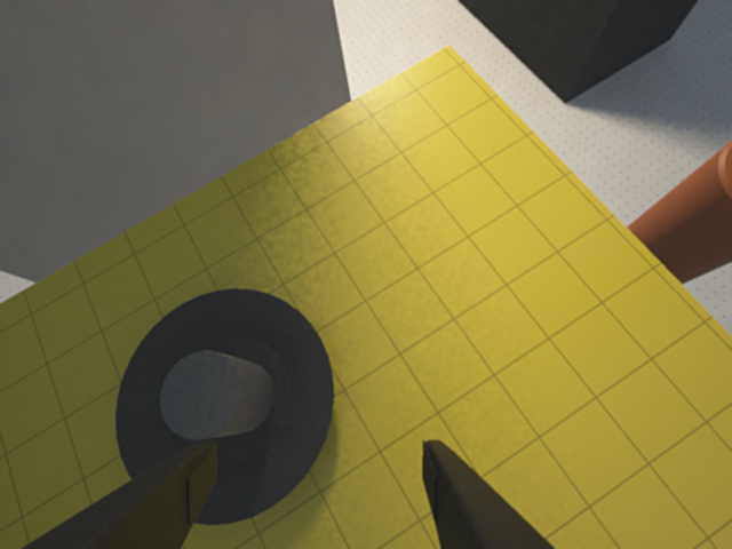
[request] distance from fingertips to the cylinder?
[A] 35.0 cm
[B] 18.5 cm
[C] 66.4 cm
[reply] [B]
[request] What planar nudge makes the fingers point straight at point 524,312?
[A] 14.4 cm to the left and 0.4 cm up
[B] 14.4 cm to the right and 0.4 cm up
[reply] [B]
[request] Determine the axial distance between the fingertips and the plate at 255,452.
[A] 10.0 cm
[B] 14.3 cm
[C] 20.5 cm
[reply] [C]
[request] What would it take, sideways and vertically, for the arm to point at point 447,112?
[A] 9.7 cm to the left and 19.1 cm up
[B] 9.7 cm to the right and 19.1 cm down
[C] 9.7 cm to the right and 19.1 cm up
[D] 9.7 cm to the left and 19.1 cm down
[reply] [C]
